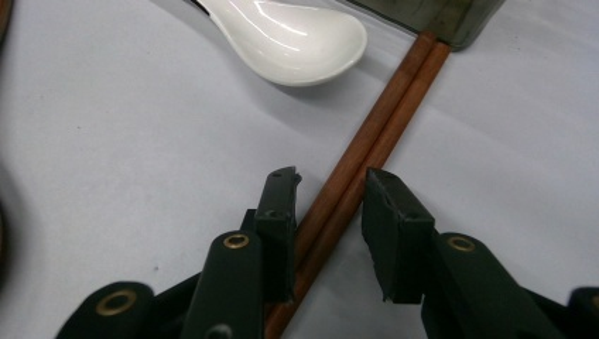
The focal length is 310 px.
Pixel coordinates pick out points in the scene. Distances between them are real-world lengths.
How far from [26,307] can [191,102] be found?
3.52 inches

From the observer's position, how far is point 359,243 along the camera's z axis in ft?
0.35

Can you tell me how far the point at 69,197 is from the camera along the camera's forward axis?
11.2cm

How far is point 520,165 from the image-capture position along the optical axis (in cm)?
11.9

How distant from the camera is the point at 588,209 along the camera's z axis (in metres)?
0.11

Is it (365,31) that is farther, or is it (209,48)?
(209,48)

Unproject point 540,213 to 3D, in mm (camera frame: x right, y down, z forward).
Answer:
(89, 17, 113)

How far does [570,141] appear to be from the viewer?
4.83 inches

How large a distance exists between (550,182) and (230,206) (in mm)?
121

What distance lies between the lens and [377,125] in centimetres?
12.1

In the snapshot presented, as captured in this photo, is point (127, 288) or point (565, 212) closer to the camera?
point (127, 288)

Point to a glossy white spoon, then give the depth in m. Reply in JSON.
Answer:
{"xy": [290, 38], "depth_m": 0.124}

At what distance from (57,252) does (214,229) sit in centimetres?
5.5

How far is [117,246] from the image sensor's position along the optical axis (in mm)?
105

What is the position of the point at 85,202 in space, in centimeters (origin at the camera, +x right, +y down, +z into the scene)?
(-7.8, 1.2, 11.1)

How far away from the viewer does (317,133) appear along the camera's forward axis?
0.399 feet

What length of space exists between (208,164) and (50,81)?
81 millimetres
